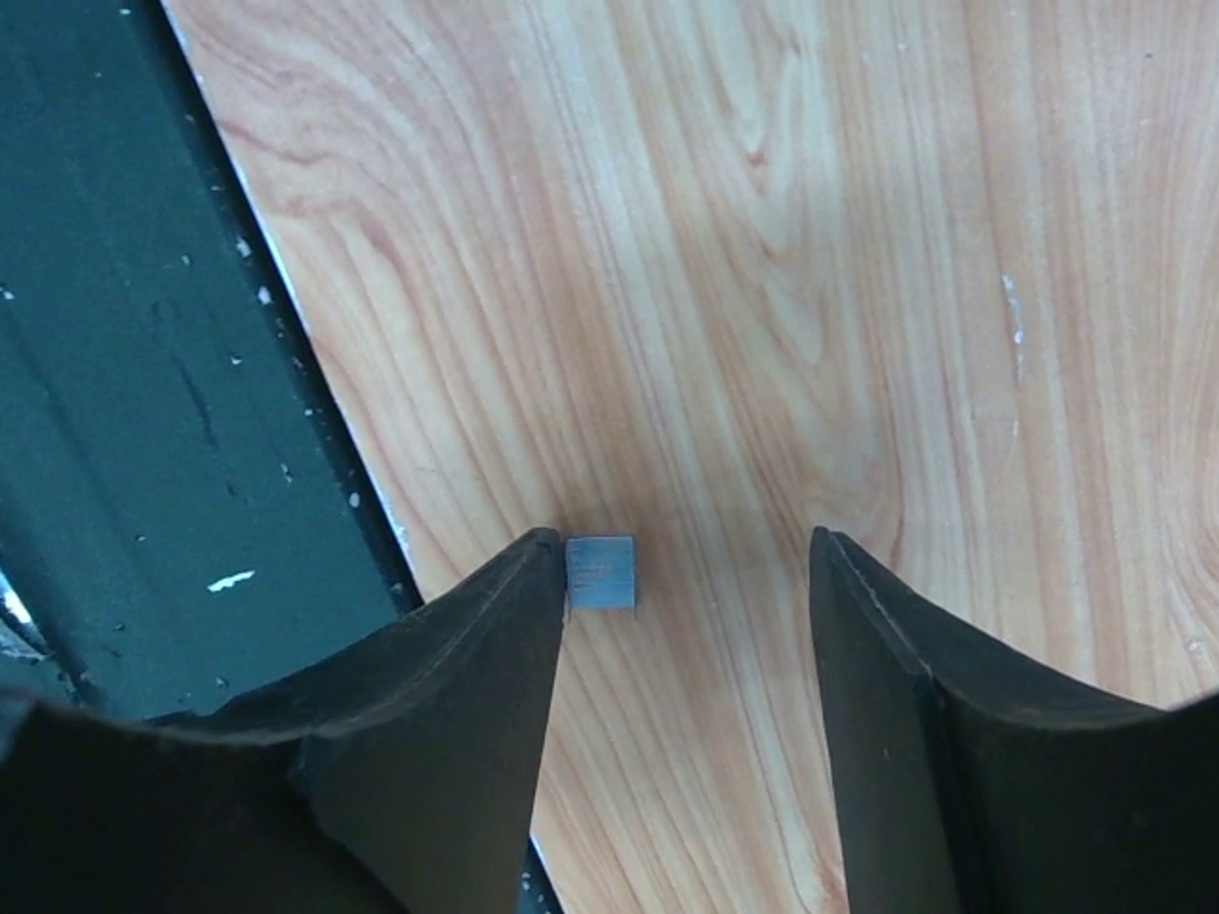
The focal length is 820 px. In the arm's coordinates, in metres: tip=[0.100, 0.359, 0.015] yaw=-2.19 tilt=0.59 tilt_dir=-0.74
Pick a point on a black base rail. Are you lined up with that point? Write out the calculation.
Black base rail: at (77, 381)
Spot straight below the gripper: (653, 542)
Error right in the image ≈ -0.095 m
Error up in the image ≈ 0.033 m
Image right, in the arm's axes = (cos(yaw), sin(yaw)) = (cos(-2.19), sin(-2.19)) = (-0.580, -0.814)
Image up, in the arm's axes = (-sin(yaw), cos(yaw)) = (0.814, -0.580)
Move = error right × image right + error up × image up = -0.095 × (-0.580, -0.814) + 0.033 × (0.814, -0.580) = (0.082, 0.058) m
Target = tip + move = (0.100, 0.359) + (0.082, 0.058) = (0.182, 0.417) m
Distance to move = √(0.082² + 0.058²) = 0.100 m
Lined up (within 0.02 m)? 0.100 ≥ 0.02, so no
